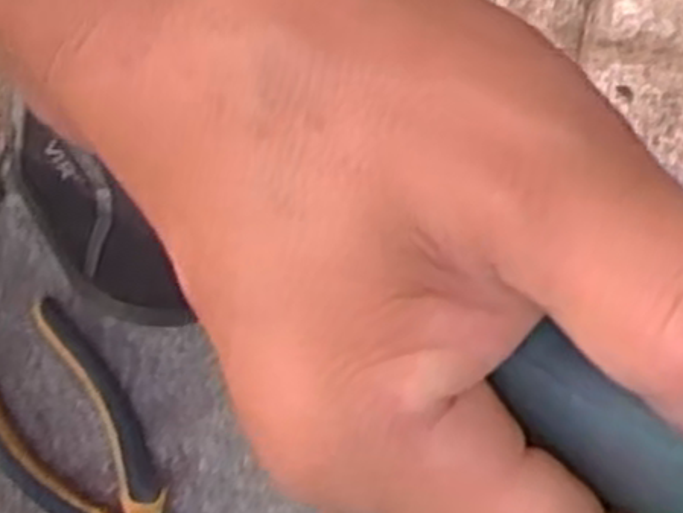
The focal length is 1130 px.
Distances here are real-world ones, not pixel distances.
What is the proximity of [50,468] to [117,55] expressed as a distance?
13.10 inches

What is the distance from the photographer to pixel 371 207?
0.170 metres

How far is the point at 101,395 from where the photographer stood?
488 mm

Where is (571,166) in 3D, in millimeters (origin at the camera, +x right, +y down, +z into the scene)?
(34, -13, 165)

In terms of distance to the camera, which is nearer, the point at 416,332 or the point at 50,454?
the point at 416,332

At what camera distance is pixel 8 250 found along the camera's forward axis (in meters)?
0.511

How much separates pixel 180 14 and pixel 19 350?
1.126 feet

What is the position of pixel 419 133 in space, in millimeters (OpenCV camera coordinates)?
(12, -18, 169)

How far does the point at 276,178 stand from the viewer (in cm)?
17.6

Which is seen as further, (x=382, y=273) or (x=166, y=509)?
(x=166, y=509)

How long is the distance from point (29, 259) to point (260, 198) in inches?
13.97

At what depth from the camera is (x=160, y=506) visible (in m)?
0.467

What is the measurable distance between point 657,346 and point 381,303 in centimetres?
4.1

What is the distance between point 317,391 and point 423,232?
0.029m

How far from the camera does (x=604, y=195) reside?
16.4 centimetres

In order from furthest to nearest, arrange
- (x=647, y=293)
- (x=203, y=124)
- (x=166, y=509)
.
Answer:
1. (x=166, y=509)
2. (x=203, y=124)
3. (x=647, y=293)

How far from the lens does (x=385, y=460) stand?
0.561 ft

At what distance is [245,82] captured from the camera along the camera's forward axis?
7.01 inches

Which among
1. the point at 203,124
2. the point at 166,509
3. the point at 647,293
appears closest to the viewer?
the point at 647,293

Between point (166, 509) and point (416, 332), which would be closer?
point (416, 332)

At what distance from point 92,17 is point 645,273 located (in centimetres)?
9.9

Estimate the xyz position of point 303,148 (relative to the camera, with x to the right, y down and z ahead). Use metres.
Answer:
(-0.006, -0.016, 0.174)

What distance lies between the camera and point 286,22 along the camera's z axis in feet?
0.584
